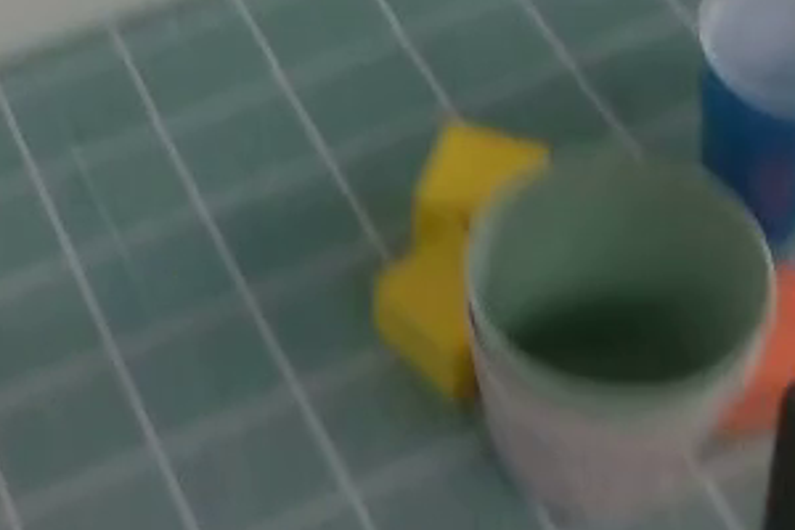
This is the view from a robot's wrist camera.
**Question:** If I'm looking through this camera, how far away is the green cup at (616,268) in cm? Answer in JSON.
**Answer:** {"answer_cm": 47.3}

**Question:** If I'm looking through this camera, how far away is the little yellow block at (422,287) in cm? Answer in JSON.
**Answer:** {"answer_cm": 50.9}

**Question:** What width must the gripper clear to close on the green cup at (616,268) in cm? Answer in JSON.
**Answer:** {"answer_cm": 7.7}

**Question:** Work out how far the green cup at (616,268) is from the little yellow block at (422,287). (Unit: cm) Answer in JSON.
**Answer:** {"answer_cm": 6.6}

